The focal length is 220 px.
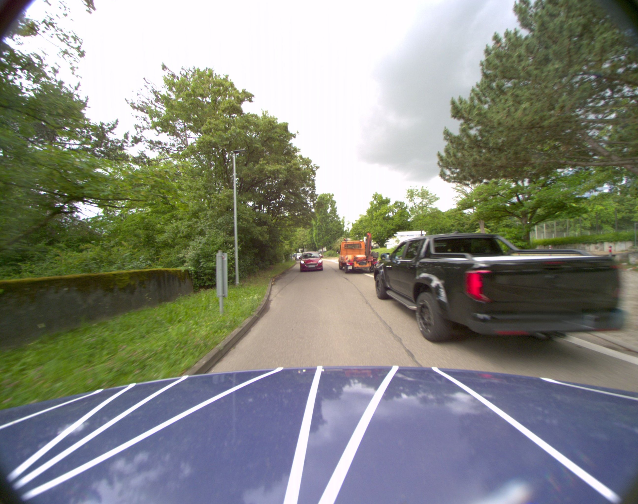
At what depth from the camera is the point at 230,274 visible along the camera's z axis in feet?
33.1

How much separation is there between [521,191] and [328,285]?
86.3 ft

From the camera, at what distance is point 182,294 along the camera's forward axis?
7.99 meters

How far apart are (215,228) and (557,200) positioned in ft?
97.0

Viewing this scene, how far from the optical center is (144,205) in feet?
15.0

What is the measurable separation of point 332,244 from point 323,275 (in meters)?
46.2

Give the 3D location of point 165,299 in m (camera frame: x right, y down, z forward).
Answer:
(-4.56, 1.33, 6.59)

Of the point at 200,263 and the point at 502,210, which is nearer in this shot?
the point at 200,263

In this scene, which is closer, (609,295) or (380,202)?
(609,295)

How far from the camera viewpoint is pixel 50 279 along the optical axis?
37.4ft

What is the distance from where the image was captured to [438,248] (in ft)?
11.8

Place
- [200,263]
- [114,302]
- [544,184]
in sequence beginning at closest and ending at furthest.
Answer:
[114,302]
[200,263]
[544,184]

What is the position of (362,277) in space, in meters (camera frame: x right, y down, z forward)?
(2.33, 1.29, 12.31)

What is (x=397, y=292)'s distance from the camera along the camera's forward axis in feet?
17.3

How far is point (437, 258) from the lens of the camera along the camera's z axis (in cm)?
360

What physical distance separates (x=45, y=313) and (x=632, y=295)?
296 inches

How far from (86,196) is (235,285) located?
6.32 metres

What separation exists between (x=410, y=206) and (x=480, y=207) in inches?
625

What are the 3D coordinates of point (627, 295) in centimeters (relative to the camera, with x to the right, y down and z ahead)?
(275, 37, 200)

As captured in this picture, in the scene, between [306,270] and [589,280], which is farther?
[306,270]

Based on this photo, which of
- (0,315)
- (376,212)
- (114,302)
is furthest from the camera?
(376,212)

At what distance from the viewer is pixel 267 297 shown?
818 cm

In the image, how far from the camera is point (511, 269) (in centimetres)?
256
